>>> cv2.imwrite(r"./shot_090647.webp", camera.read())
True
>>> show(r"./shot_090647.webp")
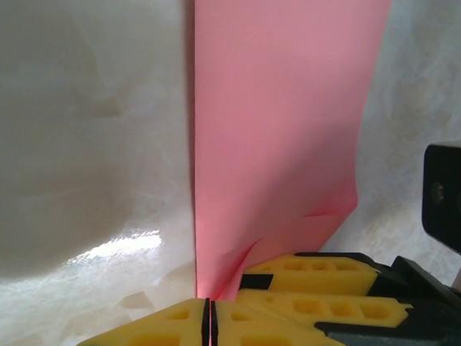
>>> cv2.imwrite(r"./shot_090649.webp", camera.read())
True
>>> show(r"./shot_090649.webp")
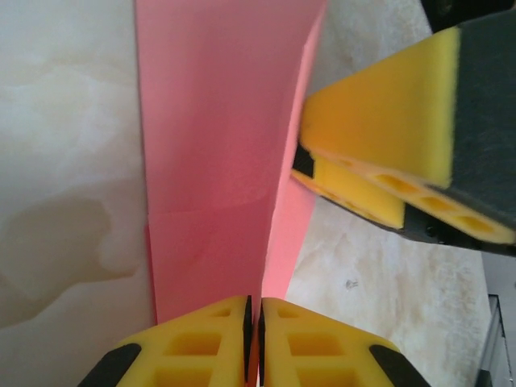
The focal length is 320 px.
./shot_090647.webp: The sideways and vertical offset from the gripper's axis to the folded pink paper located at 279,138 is 2.7 centimetres right and 3.7 centimetres up.
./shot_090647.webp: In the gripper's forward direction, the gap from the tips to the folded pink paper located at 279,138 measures 5.7 centimetres.
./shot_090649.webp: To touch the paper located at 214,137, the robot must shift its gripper 1.6 centimetres left, 3.9 centimetres up and 5.0 centimetres forward.
